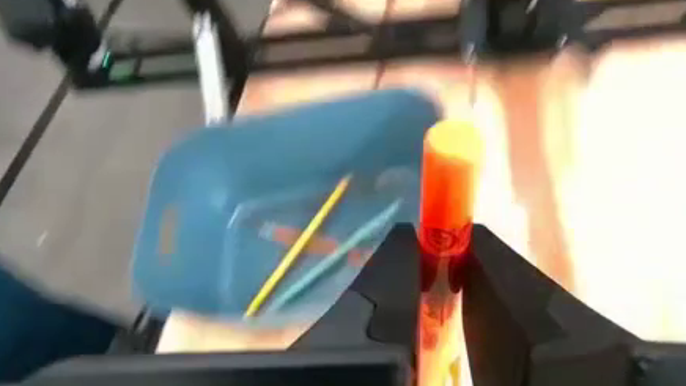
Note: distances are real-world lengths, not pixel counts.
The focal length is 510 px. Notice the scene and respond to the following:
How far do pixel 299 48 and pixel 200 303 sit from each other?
375 mm

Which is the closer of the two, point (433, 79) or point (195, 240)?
point (195, 240)

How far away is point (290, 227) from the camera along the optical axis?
0.568m

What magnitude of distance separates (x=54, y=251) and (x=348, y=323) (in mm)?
2094

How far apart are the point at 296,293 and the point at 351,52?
1.084 ft

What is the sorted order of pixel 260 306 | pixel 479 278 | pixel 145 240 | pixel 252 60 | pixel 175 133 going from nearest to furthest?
pixel 479 278 < pixel 145 240 < pixel 260 306 < pixel 252 60 < pixel 175 133

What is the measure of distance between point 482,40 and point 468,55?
0.084 feet

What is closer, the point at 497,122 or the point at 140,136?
the point at 497,122

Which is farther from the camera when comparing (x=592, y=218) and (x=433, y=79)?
(x=433, y=79)

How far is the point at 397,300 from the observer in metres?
0.073

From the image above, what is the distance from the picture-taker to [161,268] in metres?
0.478

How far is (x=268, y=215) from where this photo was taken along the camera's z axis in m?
0.585

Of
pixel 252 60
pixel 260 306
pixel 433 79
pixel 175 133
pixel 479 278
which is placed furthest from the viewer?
pixel 175 133

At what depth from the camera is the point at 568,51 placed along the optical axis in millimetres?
587

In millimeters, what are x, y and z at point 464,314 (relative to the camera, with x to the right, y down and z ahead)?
(23, 23, 96)

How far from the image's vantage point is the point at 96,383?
0.038m

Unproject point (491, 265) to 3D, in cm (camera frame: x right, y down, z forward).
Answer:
(2.5, 1.2, 8.4)

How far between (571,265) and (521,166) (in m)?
0.120

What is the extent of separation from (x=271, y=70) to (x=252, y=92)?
0.134 feet

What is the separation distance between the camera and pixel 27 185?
2132 millimetres

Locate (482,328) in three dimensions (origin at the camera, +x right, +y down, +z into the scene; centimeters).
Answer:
(2.4, 2.3, 8.6)

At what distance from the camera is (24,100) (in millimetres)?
2473

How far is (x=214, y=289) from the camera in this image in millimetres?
543
